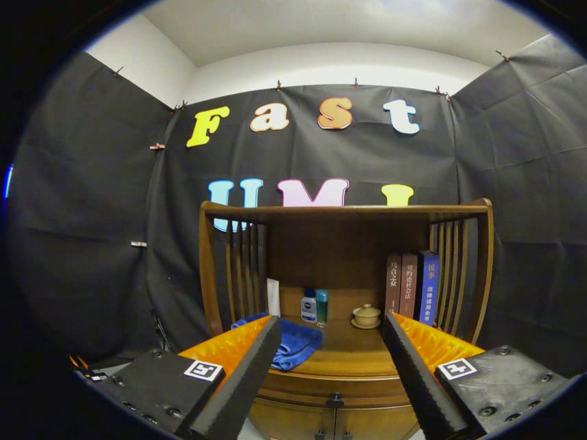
Input: Find a blue towel. Give the pixel, then the depth in cm.
Output: 295,342, 45.5 cm
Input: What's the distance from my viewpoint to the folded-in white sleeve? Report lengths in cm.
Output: not found
Input: Work out how far pixel 395,383 is from the camera's viewpoint. Report lengths in cm.
Output: around 30.1 cm
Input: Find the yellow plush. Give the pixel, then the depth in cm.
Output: not in view
Input: Find the saucer. Give the pixel, then the depth in cm.
Output: 366,326, 58.9 cm
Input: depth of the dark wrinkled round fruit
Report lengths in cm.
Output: can't see any dark wrinkled round fruit
